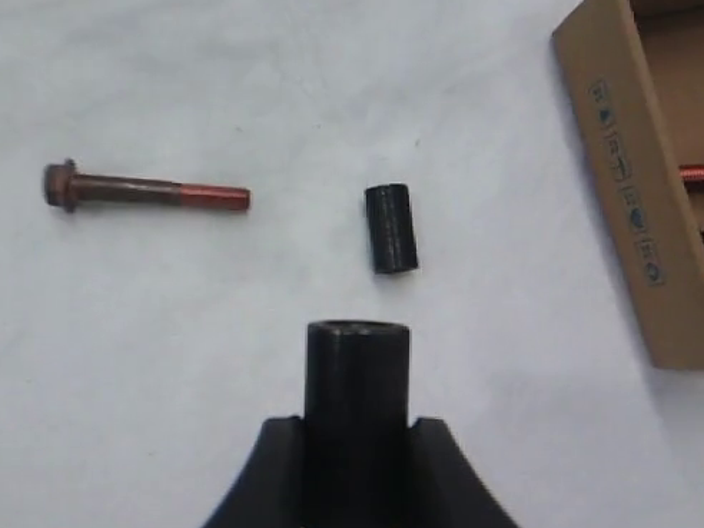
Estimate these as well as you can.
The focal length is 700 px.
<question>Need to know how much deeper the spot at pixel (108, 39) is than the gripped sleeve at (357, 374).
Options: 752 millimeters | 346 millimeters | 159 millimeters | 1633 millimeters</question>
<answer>159 millimeters</answer>
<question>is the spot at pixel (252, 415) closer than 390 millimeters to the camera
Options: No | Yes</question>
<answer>Yes</answer>
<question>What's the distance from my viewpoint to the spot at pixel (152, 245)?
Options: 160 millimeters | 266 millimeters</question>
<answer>266 millimeters</answer>
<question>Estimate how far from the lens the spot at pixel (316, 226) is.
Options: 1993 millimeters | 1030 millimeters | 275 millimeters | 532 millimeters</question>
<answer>275 millimeters</answer>
